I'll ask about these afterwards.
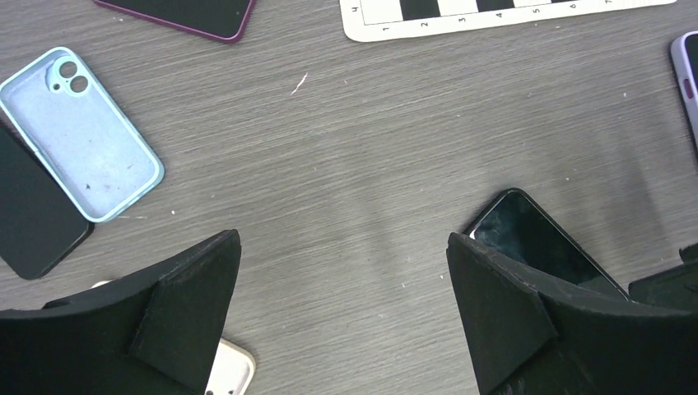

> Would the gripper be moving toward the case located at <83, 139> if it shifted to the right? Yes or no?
No.
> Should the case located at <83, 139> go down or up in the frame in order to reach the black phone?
Down.
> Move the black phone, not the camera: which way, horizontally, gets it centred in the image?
Right.
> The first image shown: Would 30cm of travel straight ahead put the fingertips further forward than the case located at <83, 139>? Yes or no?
Yes.
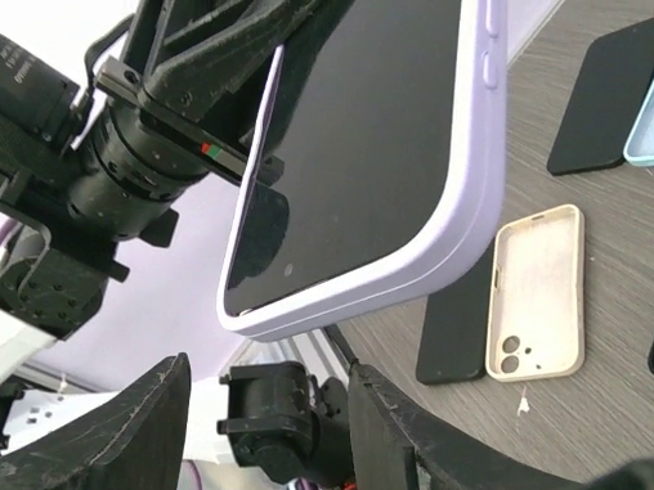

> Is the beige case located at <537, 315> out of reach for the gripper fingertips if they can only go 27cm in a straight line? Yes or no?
Yes.
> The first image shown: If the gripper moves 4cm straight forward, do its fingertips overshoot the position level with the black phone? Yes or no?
No.
